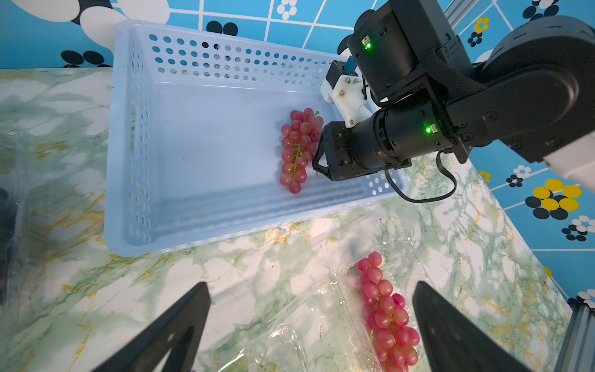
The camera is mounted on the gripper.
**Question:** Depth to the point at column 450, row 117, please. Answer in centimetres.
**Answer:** That's 16.0 centimetres.

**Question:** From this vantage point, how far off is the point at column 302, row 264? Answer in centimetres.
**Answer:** Looks like 28.7 centimetres.

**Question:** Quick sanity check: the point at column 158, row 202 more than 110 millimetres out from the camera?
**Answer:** Yes

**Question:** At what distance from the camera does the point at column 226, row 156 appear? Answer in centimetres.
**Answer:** Its depth is about 30.8 centimetres.

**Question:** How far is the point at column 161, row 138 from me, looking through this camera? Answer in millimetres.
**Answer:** 283 millimetres.

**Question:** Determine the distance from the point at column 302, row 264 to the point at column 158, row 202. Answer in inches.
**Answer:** ~7.7 inches

